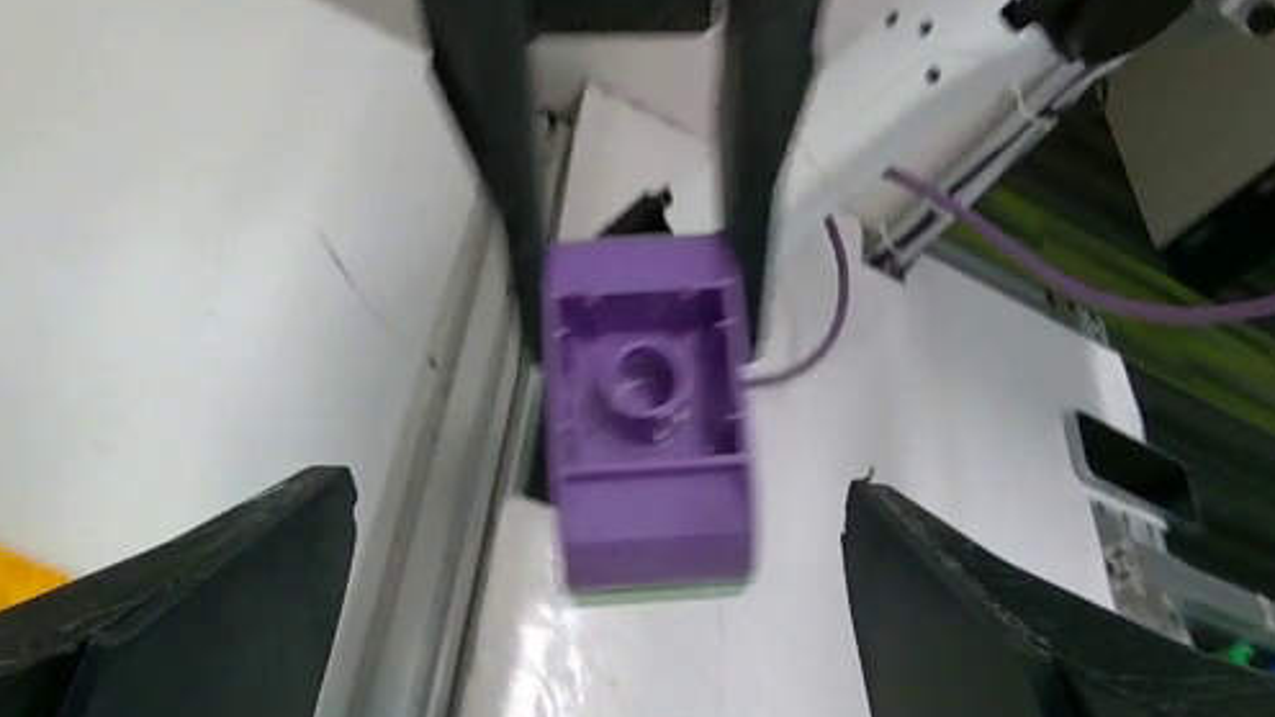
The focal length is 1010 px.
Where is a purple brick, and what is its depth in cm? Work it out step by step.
Location: (641, 312)
Opposite edges: (641, 237), (652, 586)
Size in the image = √((652 - 641)² + (586 - 237)²) = 349 px
Actual size ≈ 6.0 cm
Distance from the camera = focal length · actual size / size in the image = 1010 · 6.0 / 349 = 17.4 cm
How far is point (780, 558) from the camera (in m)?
0.653
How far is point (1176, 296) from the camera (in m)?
3.185
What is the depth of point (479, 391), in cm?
61.4
